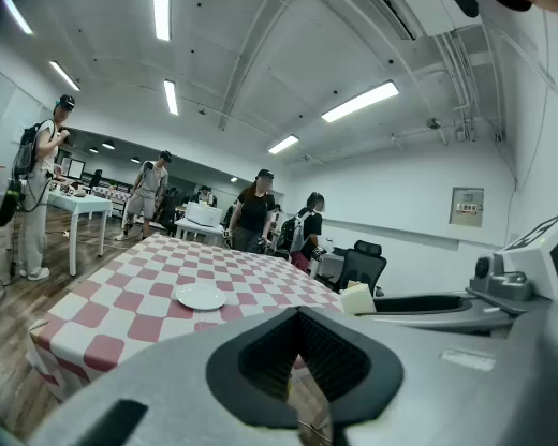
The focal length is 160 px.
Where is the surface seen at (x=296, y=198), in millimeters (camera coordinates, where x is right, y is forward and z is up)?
(531, 4858, 735)

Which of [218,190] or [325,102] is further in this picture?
[218,190]

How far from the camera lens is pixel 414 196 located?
205.3 centimetres

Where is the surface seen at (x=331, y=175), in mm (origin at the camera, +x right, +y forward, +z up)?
(1282, 3846, 1204)

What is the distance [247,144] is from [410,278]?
202.89 inches

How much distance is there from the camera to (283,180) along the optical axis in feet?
17.600

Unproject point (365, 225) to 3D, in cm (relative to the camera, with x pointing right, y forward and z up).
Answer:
(159.8, 276.6, -3.9)

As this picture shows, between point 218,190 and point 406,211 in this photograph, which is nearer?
point 406,211

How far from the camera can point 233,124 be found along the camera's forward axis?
13.507ft

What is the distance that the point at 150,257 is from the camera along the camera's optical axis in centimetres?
58.7

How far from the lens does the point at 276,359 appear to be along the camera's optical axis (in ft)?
0.234

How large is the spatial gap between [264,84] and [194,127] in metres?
2.557

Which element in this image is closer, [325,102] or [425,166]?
[425,166]

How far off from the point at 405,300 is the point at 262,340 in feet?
0.411

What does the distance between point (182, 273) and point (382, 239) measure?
2.808 meters

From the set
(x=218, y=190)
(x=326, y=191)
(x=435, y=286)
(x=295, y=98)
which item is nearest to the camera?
(x=435, y=286)

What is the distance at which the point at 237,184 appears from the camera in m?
5.606

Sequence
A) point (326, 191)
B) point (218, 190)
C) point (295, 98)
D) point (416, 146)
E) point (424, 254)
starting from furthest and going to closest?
point (218, 190), point (326, 191), point (295, 98), point (416, 146), point (424, 254)

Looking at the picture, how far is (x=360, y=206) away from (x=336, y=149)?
159.5 cm

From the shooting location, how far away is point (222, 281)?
0.609 m

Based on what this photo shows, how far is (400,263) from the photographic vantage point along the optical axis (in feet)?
6.686

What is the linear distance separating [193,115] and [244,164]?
2.049 meters

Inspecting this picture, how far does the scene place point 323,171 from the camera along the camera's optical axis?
4120 millimetres
